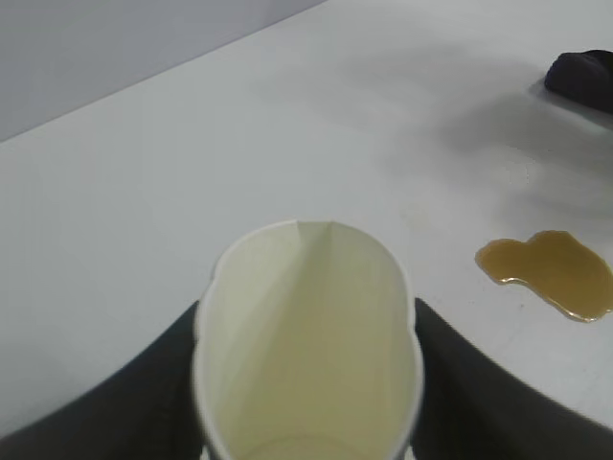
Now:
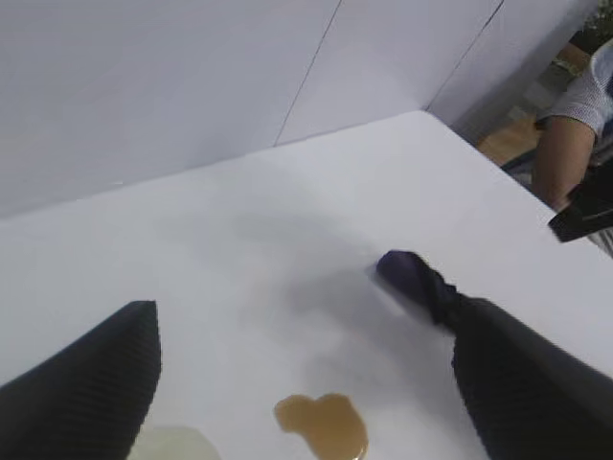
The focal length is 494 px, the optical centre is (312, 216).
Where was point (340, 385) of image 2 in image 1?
[551, 221]
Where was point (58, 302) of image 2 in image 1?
[180, 186]
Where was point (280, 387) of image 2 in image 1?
[475, 235]
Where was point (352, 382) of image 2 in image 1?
[566, 216]
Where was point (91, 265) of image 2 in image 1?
[204, 143]
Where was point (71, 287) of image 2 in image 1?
[189, 169]
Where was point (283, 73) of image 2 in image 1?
out of view
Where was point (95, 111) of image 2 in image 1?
out of view
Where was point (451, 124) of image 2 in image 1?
out of view
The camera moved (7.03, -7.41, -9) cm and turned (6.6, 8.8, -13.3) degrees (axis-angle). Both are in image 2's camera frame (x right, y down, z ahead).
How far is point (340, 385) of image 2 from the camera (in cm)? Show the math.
Match in image 1: (551, 221)
Lens distortion: small
Corrected for the turn = (551, 221) rotated by (-6.6, -8.8, 13.3) degrees = (453, 320)
Parallax in x = 453 - 340 = 113 px
Pixels from centre = 453 - 312 = 141 px
Depth = (focal length * move right - pixels from centre * move ahead) / parallax = (494 * 7.03 - 141 * (-9)) / 113 = (3472.82 - (-1269)) / 113 = 4741.82 / 113 = 42.0 cm
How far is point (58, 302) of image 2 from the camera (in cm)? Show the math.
Match in image 1: (180, 186)
Lens distortion: small
Corrected for the turn = (180, 186) rotated by (-6.6, -8.8, 13.3) degrees = (100, 202)
Parallax in y = 202 - 302 = -100 px
Pixels from centre = 202 - 216 = -14 px
Depth = (focal length * move down - pixels from centre * move ahead) / parallax = (494 * (-7.41) - (-14) * (-9)) / (-100) = (-3660.54 - 126) / (-100) = -3786.54 / (-100) = 37.9 cm
